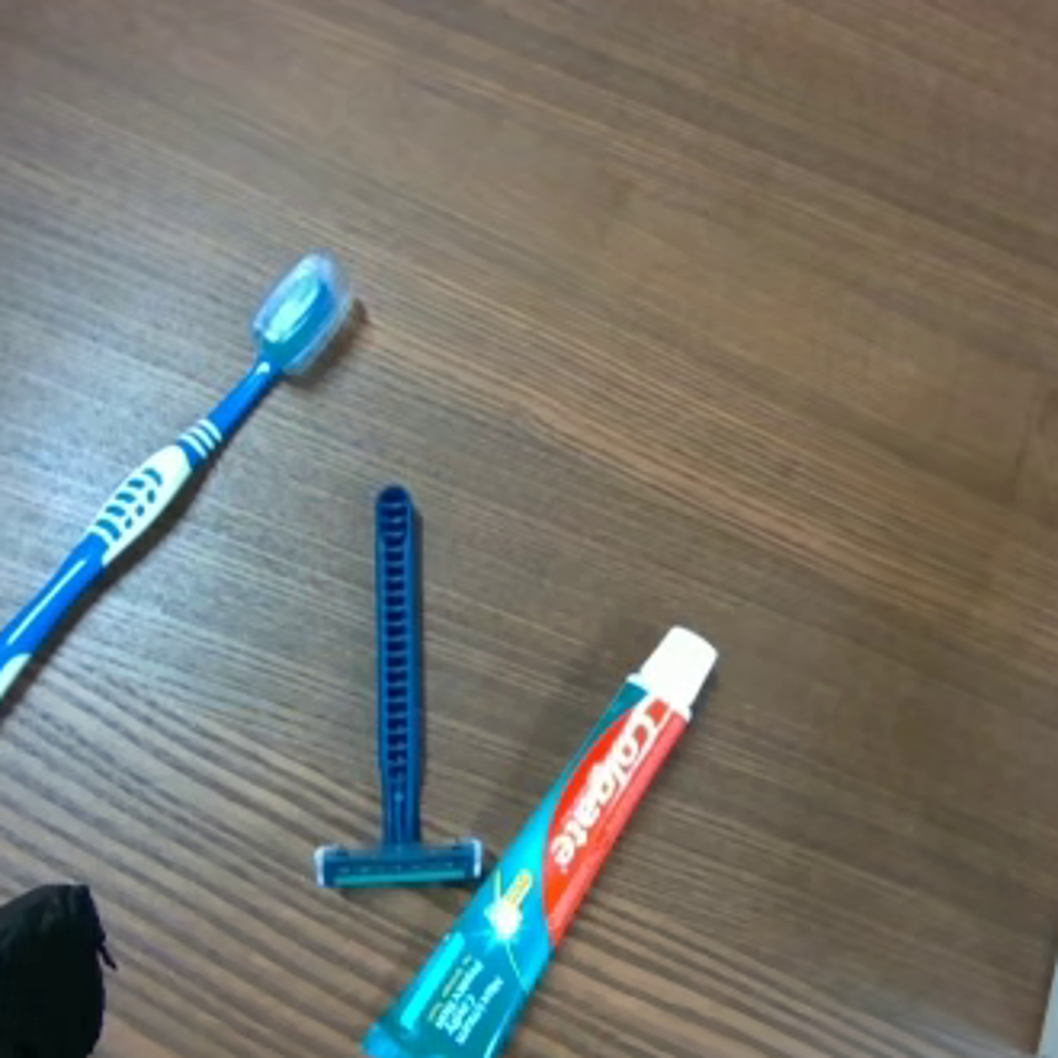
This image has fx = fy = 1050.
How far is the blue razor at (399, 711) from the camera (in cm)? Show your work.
True size ≈ 11.3 cm
Edge pixels: (399, 488), (399, 883)
Apparent size = 883 − 488 = 395 px
Depth = focal length × true size ÷ apparent size = 1050 × 11.3 ÷ 395 = 30.0 cm
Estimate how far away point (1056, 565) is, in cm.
35.2
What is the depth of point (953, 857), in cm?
32.0
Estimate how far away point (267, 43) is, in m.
0.35
